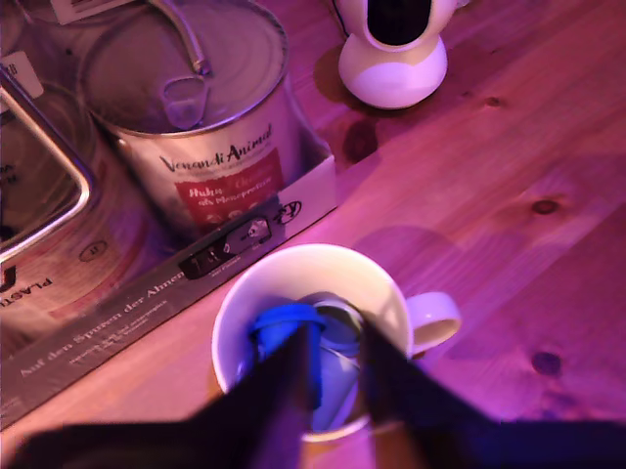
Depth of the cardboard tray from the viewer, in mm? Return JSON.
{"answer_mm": 225}
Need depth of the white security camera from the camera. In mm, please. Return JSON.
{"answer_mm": 305}
